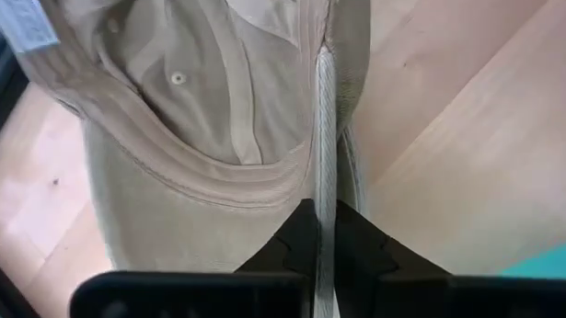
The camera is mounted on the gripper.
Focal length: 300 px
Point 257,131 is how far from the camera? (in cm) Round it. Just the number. 17
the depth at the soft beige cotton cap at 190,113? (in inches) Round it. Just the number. 7
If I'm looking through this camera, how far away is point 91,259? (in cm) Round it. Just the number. 21
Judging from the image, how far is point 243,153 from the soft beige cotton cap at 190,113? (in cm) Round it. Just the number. 4
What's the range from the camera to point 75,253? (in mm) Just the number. 217
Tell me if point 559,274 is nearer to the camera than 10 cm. no
